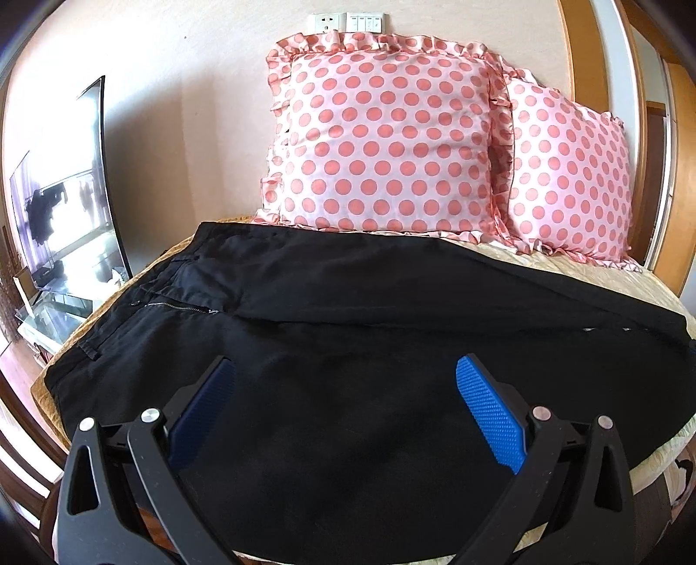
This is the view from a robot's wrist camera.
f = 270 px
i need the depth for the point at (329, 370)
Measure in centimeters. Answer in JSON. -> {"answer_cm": 19.7}
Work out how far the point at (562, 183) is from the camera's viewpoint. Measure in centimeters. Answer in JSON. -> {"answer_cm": 36.6}
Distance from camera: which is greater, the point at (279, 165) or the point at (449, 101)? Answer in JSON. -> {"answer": "point at (279, 165)"}
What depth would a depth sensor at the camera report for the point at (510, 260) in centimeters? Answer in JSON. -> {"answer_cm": 38.0}
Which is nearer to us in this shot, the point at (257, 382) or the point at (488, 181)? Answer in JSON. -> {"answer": "point at (257, 382)"}
